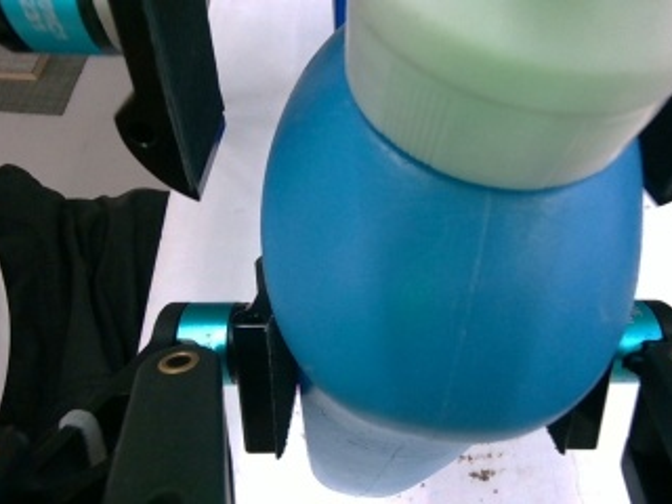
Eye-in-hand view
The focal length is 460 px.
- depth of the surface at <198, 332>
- About 7.7 centimeters.
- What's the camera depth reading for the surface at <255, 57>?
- About 46.7 centimeters.
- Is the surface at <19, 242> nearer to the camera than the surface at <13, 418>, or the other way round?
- The surface at <13, 418>.
